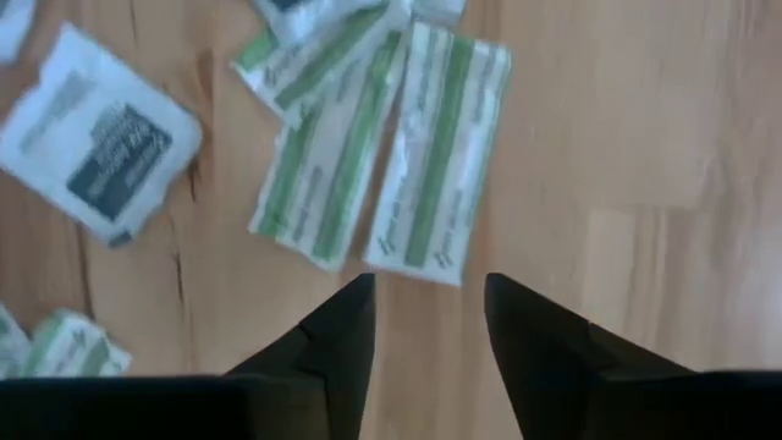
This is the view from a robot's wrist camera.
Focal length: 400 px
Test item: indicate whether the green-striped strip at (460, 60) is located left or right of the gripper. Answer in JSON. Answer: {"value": "right"}
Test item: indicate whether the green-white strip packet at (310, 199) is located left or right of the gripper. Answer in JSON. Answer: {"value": "left"}
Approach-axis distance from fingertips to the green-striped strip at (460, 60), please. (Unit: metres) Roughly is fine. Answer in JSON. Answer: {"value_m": 0.05}
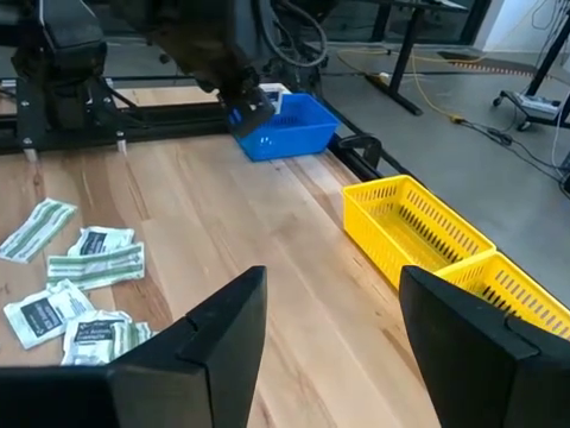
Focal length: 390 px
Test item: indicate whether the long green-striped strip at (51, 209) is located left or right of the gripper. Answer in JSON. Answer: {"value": "left"}
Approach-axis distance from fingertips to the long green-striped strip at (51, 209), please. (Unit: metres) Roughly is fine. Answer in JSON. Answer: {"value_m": 0.30}
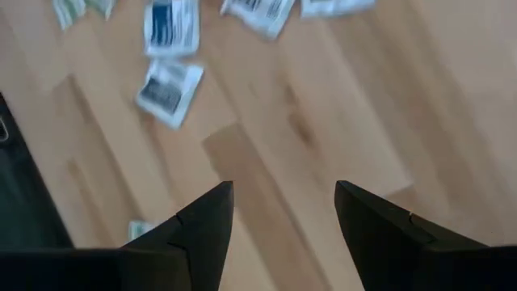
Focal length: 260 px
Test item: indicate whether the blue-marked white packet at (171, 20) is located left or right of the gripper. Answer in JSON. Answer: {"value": "left"}
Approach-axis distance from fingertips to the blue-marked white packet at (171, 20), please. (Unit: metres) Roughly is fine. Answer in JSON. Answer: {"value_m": 0.14}
